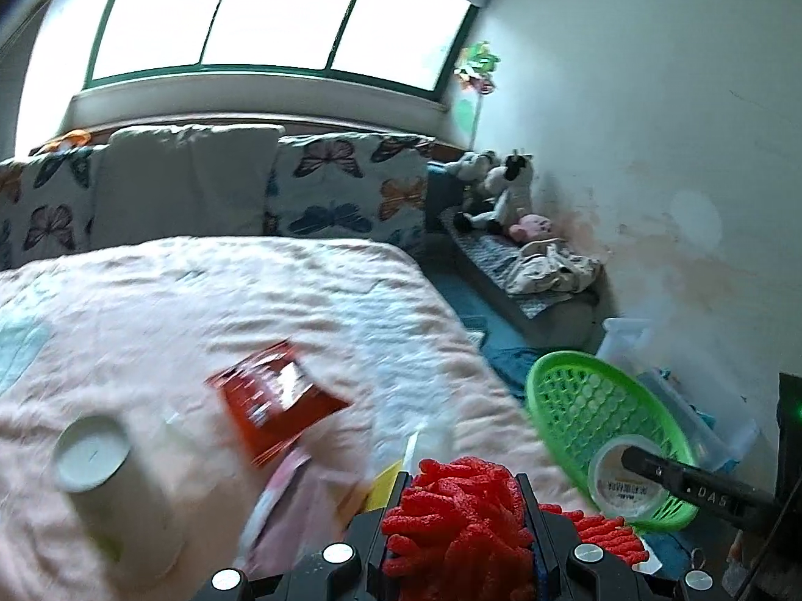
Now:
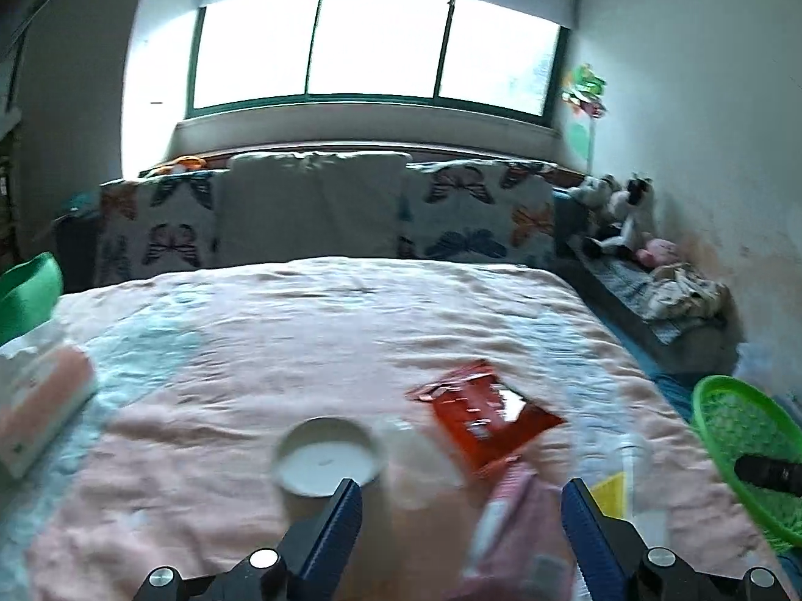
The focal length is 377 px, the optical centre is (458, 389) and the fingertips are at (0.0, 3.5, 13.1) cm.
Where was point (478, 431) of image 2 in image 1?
[257, 417]
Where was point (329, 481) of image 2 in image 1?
[93, 474]
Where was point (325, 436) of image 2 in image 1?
[95, 430]
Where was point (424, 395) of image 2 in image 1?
[219, 381]
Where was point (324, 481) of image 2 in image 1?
[90, 475]
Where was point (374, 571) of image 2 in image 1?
[155, 561]
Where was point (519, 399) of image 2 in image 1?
[305, 382]
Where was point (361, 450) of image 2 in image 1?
[121, 444]
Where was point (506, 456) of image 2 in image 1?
[284, 443]
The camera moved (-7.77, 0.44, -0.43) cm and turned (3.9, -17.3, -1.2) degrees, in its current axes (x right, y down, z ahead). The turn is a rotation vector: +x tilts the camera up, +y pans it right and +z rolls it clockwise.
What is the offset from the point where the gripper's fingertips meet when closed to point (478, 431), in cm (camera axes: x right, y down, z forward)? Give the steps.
In image 1: (257, 417)
Lens distortion: too large to triangulate
Estimated depth ≈ 26.2 cm
Right of the camera = (x − centre x) × depth ÷ focal length = (478 − 458) × 26.2 ÷ 377 = 1.4 cm
Down from the camera = (y − centre y) × depth ÷ focal length = (431 − 389) × 26.2 ÷ 377 = 2.9 cm
From the fingertips = (right, down, depth) − fingertips = (1.4, 2.9, 26.2) − (0.0, 3.5, 13.1) = (1.4, -0.6, 13.1) cm
Between the fingers? no
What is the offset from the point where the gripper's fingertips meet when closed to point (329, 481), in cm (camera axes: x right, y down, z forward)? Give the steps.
In image 1: (93, 474)
Lens distortion: too large to triangulate
Estimated depth ≈ 15.3 cm
Right of the camera ≈ -5.6 cm
Down from the camera ≈ 4.0 cm
From the fingertips = (right, down, depth) − fingertips = (-5.6, 4.0, 15.3) − (0.0, 3.5, 13.1) = (-5.6, 0.5, 2.2) cm
Between the fingers? no
